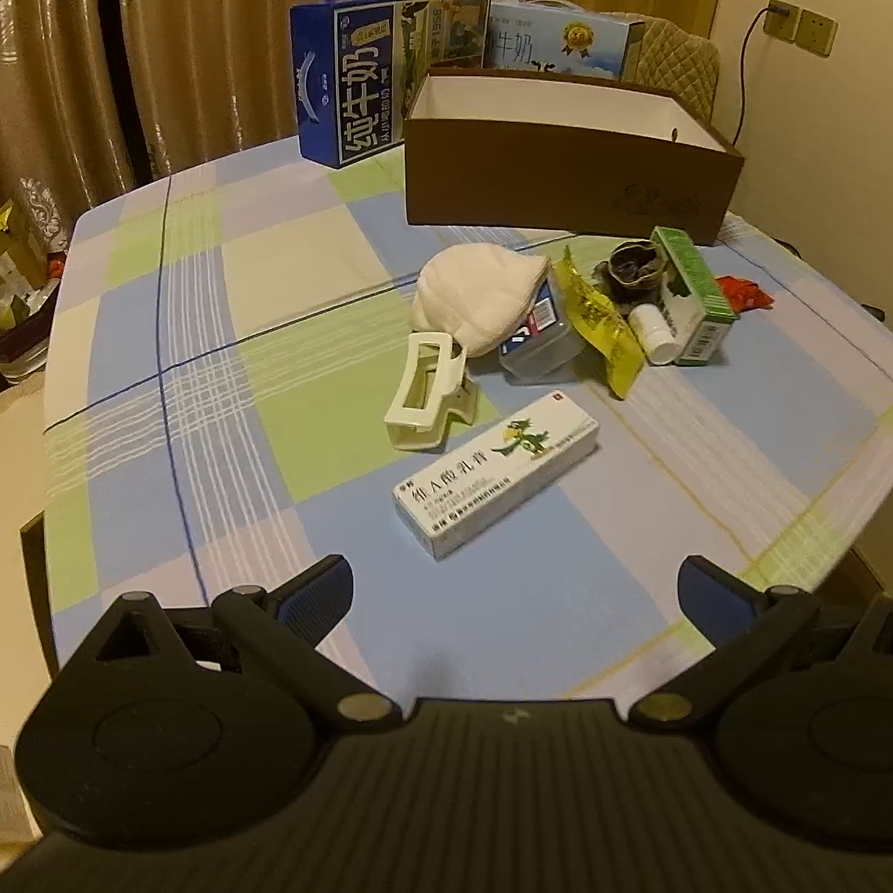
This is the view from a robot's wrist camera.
Moving the yellow pouch away from the photo's centre by pushing: which side is the pusher on, right or left? Left
If you cut the picture in two and binned the half with the yellow pouch, which half, right or left, did you bin? Right
